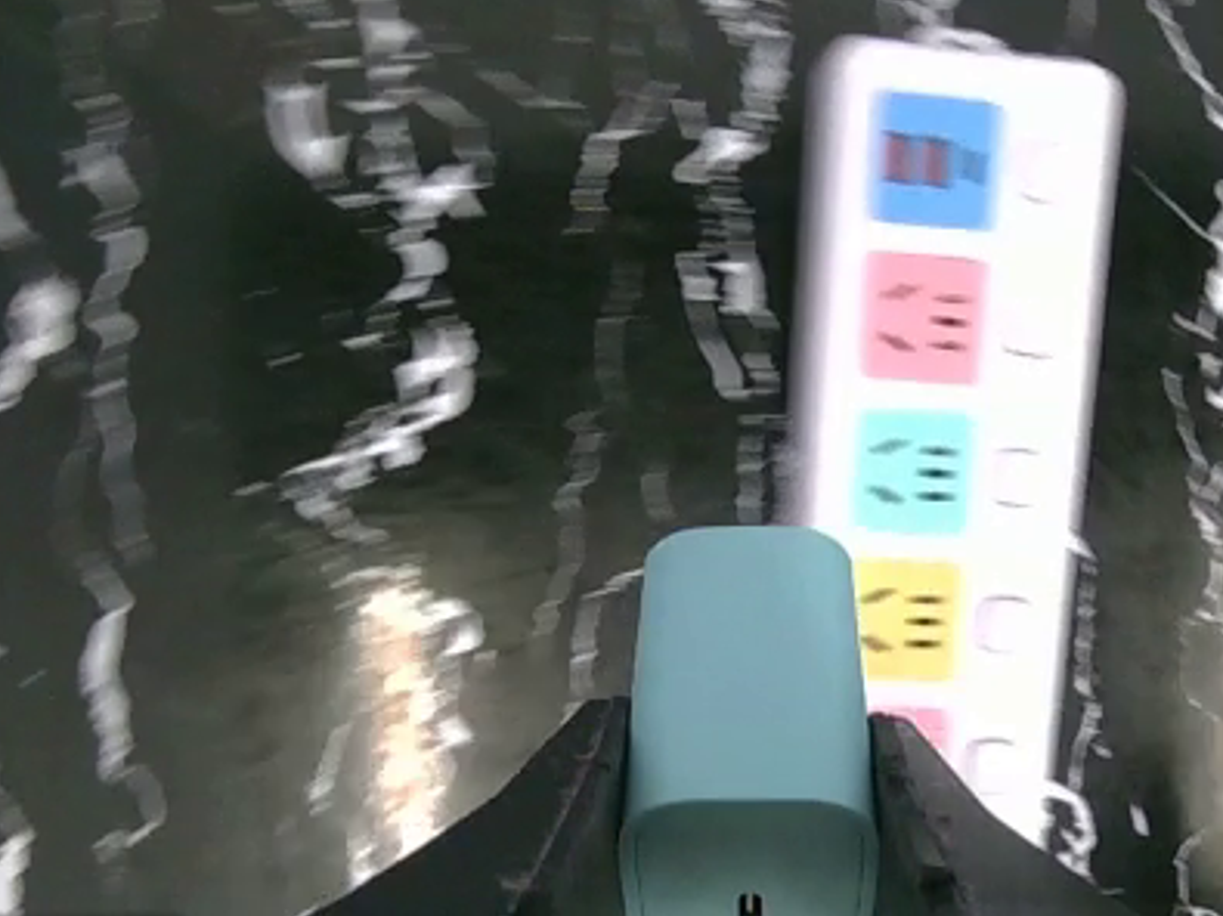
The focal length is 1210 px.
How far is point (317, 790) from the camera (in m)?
0.355
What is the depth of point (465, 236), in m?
0.340
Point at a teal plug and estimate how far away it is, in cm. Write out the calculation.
Pixel: (750, 837)
Edges: (630, 764), (868, 764)
Size in the image = 868 - 630 = 238 px
Real size ≈ 2.5 cm
Distance from the camera = focal length * real size / size in the image = 1210 * 2.5 / 238 = 12.7 cm
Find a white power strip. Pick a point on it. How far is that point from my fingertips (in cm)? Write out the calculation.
Where the fingertips would meet: at (756, 744), depth ≈ 14.9 cm
White power strip: at (964, 165), depth ≈ 32.6 cm
Forward = object depth - fingertip depth = 32.6 - 14.9 = 17.7 cm
Right of the fingertips ≈ 5.4 cm
Down from the fingertips ≈ -13.3 cm
Total distance = sqrt(forward^2 + right^2 + down^2) = sqrt(17.7^2 + 5.4^2 + (-13.3)^2) = 22.8 cm
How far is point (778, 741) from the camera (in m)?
0.127
